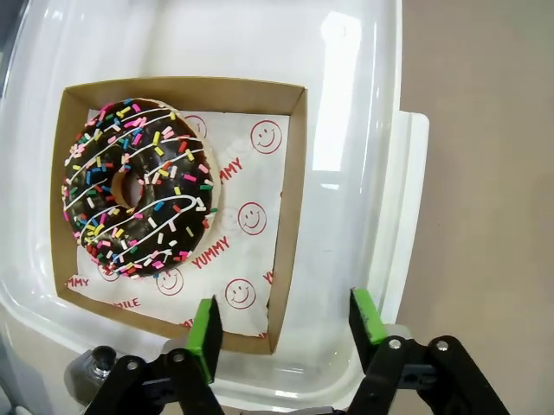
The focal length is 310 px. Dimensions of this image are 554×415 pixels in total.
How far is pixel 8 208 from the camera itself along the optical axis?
185mm

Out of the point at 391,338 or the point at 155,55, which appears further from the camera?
the point at 155,55

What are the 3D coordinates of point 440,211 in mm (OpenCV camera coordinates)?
(94, 0, 165)

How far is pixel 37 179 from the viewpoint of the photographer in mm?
177

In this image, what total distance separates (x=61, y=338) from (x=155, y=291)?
9.1 centimetres

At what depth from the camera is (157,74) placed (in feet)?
0.53

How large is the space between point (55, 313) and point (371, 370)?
214 millimetres

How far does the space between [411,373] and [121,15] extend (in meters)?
0.25

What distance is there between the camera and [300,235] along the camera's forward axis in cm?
16.4

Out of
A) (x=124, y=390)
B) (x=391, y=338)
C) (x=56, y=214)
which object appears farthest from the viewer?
(x=56, y=214)

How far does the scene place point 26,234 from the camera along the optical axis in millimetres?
183

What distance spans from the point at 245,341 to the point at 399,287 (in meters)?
0.09

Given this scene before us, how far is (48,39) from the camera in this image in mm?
166

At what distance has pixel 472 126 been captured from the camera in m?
0.16

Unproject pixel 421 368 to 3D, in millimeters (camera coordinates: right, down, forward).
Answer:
(52, 57, 95)

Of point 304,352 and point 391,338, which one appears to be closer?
point 391,338

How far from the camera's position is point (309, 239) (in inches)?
6.47

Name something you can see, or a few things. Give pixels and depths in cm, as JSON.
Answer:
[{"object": "brown cardboard box", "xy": [293, 172], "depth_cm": 15.5}]
